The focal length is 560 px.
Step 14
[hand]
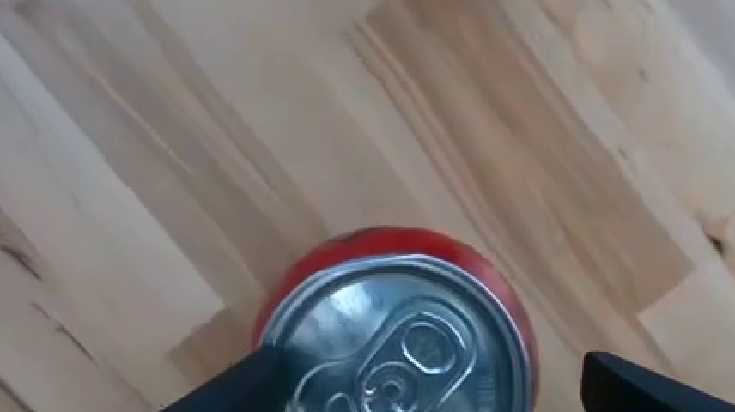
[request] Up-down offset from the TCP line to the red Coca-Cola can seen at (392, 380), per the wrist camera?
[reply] 0.2 centimetres down
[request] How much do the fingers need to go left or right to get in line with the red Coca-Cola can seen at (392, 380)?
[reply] 1.1 centimetres to the left
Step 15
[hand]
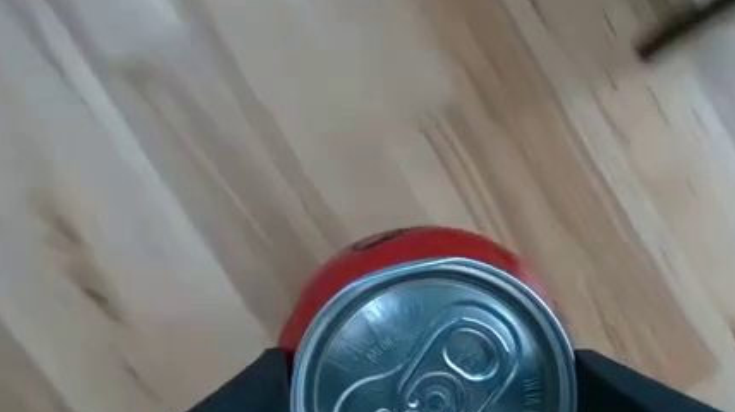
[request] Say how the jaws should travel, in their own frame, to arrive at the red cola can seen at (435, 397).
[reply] 0.3 centimetres to the left, then 0.2 centimetres down, then 0.5 centimetres back
